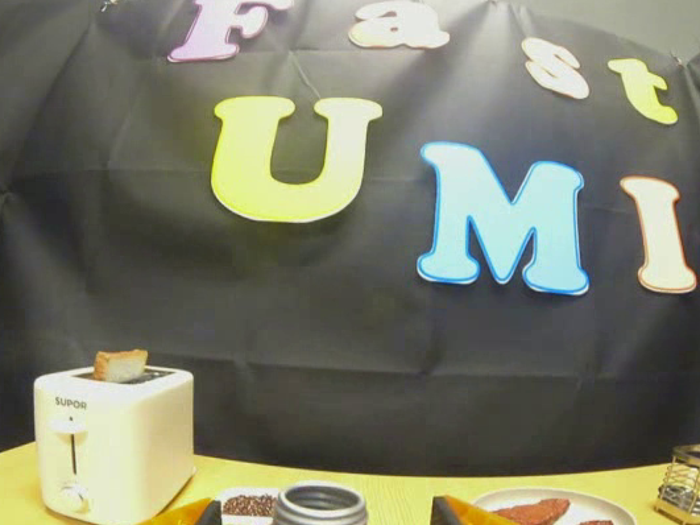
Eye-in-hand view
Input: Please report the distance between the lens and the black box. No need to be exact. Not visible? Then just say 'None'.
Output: None
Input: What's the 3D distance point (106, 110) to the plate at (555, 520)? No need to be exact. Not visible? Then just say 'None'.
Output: 111 cm
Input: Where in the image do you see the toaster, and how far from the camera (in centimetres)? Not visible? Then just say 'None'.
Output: (114, 443), 31 cm
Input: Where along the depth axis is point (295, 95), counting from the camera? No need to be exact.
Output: 79 cm
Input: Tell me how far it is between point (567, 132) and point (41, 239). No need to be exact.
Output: 108 cm
